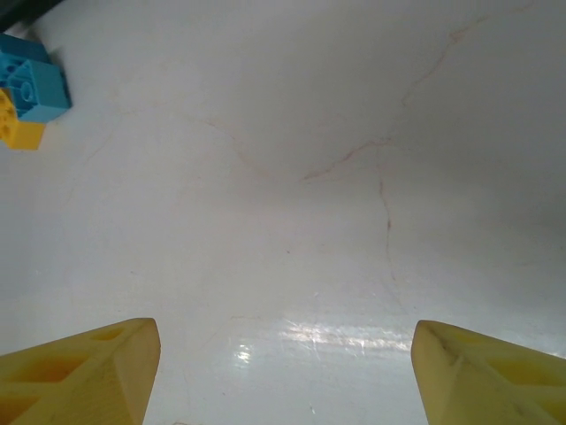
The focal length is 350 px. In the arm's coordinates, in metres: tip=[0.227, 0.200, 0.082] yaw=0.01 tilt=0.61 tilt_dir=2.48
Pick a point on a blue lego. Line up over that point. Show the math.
Blue lego: at (35, 81)
Going straight down, the gripper lands at: (361, 273)
Offset right in the image: about -0.213 m
Offset up in the image: about 0.105 m
Image right, in the arm's axes = (cos(yaw), sin(yaw)) = (cos(0.01), sin(0.01)) = (1.000, 0.010)
Image up, in the arm's axes = (-sin(yaw), cos(yaw)) = (-0.010, 1.000)
Move = offset right * image right + offset up * image up = -0.213 * (1.000, 0.010) + 0.105 * (-0.010, 1.000) = (-0.214, 0.103) m
Goal = tip + move = (0.227, 0.200) + (-0.214, 0.103) = (0.013, 0.303) m
Length of the move = sqrt((-0.214)^2 + 0.103^2) = 0.237 m
Already lined up (within 0.02 m)? 0.237 >= 0.02, so no
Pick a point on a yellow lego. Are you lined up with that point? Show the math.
Yellow lego: at (18, 128)
Going straight down, the gripper lands at: (361, 273)
Offset right in the image: about -0.251 m
Offset up in the image: about 0.079 m
Image right, in the arm's axes = (cos(yaw), sin(yaw)) = (cos(0.01), sin(0.01)) = (1.000, 0.010)
Image up, in the arm's axes = (-sin(yaw), cos(yaw)) = (-0.010, 1.000)
Move = offset right * image right + offset up * image up = -0.251 * (1.000, 0.010) + 0.079 * (-0.010, 1.000) = (-0.252, 0.076) m
Goal = tip + move = (0.227, 0.200) + (-0.252, 0.076) = (-0.025, 0.276) m
Length of the move = sqrt((-0.252)^2 + 0.076^2) = 0.263 m
Lined up (within 0.02 m)? 0.263 >= 0.02, so no
